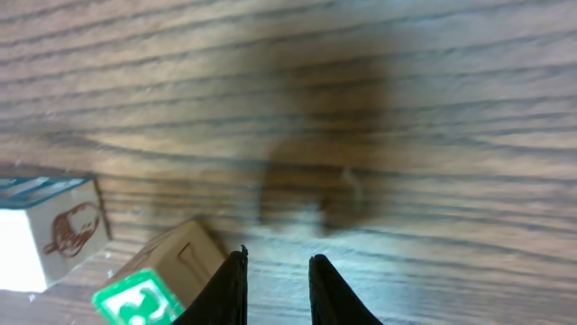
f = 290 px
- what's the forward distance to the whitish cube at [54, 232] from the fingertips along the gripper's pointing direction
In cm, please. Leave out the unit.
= 0.9
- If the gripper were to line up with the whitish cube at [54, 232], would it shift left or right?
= left
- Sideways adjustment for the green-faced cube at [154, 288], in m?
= left: 0.041
